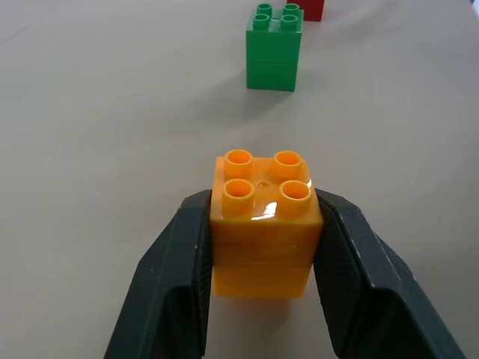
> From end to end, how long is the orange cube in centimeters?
approximately 4.5 centimeters
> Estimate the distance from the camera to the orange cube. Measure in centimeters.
approximately 7.9 centimeters
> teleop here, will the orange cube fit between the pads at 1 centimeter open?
no
